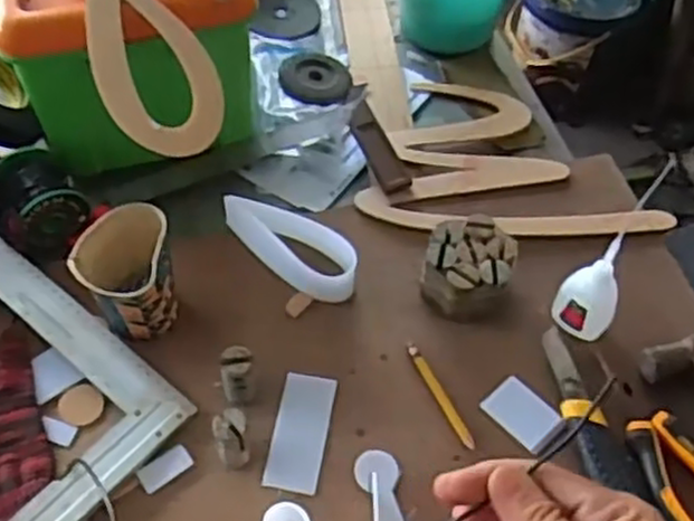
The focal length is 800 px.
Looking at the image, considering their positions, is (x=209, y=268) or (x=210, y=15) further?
(x=209, y=268)

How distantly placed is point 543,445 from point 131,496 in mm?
304

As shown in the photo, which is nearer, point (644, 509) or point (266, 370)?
point (644, 509)

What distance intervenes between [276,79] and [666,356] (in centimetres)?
45.6

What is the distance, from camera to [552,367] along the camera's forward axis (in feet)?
2.094

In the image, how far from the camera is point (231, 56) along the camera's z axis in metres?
0.723

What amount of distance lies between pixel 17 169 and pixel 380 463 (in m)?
0.404

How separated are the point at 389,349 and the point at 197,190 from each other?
0.252 metres

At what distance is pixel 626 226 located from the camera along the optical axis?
70.6cm

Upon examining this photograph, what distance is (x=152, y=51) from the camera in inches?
24.09

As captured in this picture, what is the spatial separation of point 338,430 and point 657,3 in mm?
1248

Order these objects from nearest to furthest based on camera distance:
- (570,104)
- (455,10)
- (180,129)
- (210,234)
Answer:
(180,129), (210,234), (455,10), (570,104)

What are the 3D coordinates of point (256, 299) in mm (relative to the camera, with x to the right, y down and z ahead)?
(-76, 33, 676)

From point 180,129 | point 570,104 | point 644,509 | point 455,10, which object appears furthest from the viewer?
point 570,104

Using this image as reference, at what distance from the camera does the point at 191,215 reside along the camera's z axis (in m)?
0.759

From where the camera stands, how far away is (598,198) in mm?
734

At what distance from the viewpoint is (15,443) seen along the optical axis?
0.589 m

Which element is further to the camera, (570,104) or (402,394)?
(570,104)

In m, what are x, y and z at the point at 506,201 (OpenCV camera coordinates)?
(0.145, -0.053, 0.737)

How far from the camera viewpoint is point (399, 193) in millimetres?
737

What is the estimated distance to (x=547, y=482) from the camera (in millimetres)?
378

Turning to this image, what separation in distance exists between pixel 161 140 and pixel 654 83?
1288 millimetres

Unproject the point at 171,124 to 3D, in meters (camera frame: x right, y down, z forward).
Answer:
(-0.130, -0.100, 0.590)
